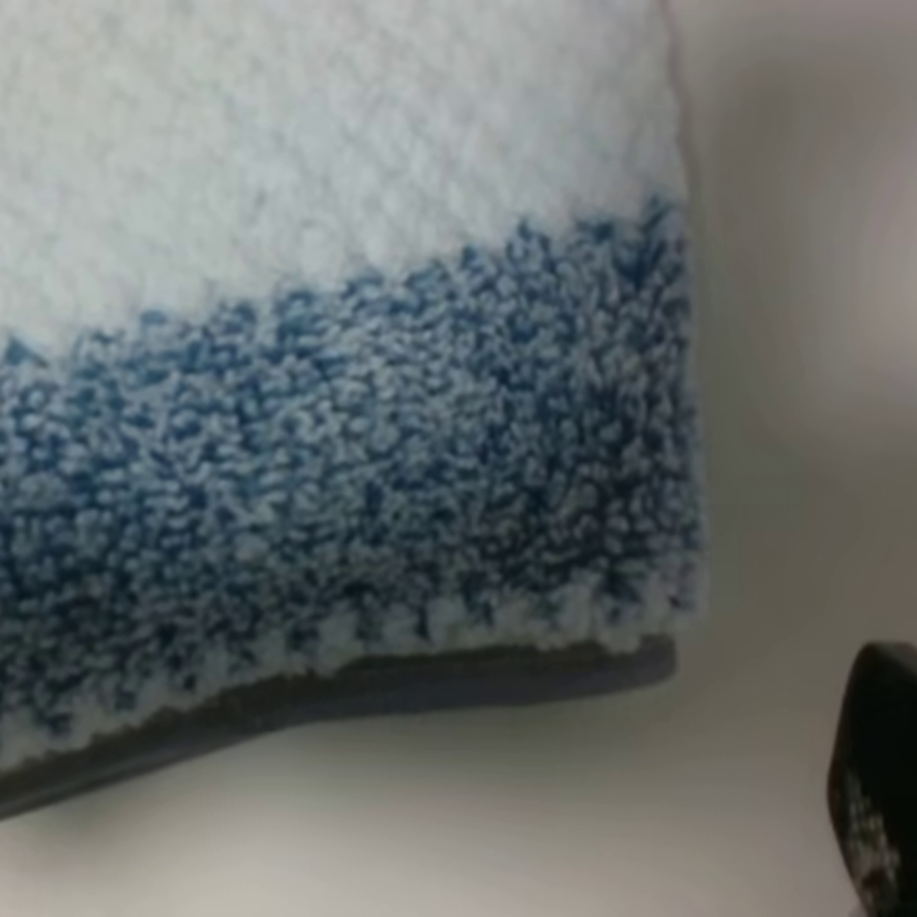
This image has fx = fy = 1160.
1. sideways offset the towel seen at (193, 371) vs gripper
left 1.9 cm
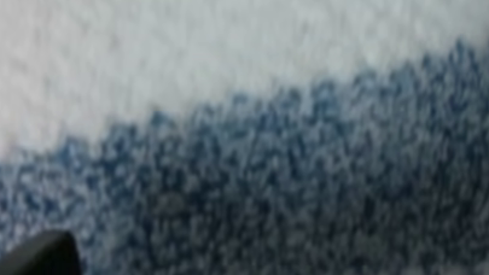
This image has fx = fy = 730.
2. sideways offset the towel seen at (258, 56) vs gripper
left 2.3 cm
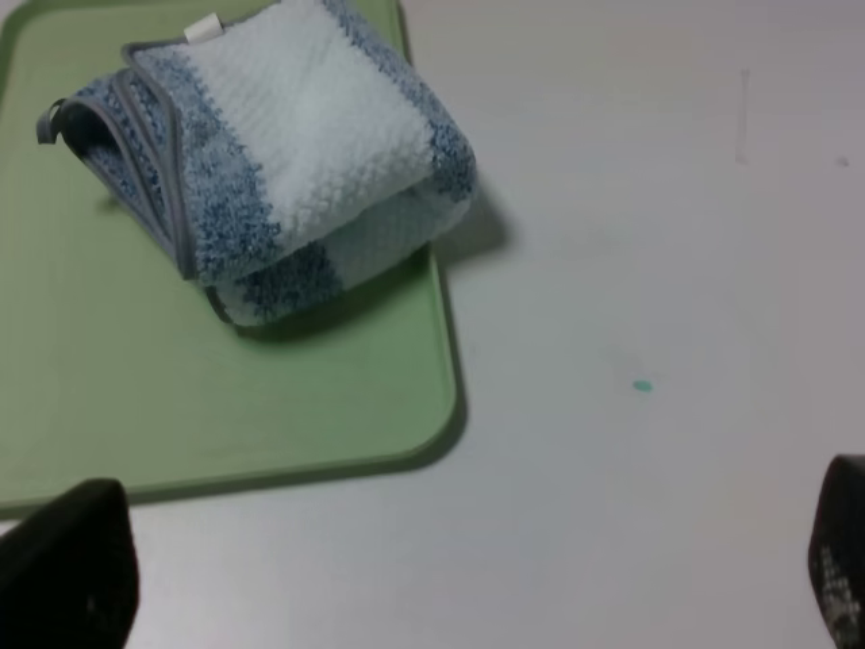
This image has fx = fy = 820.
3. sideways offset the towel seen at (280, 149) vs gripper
left 8.0 cm
